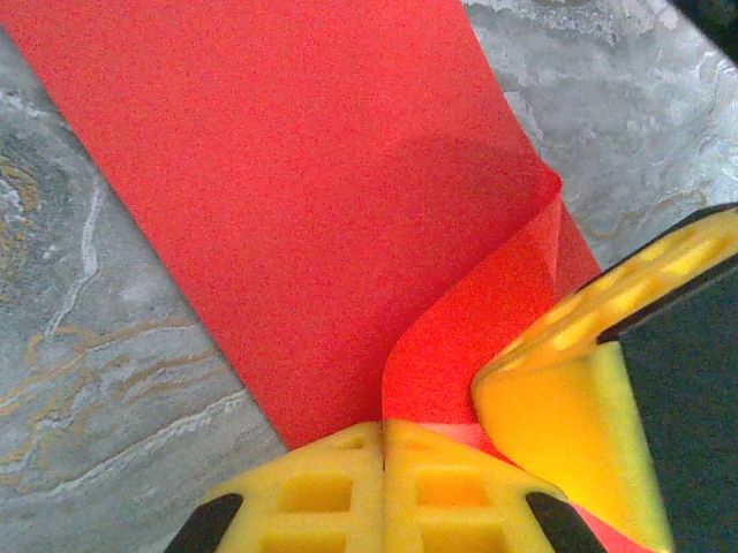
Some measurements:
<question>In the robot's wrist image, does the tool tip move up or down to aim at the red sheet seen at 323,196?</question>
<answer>up</answer>
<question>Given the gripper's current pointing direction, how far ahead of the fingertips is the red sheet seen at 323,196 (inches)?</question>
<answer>1.1</answer>
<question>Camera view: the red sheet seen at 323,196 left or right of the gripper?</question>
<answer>left</answer>
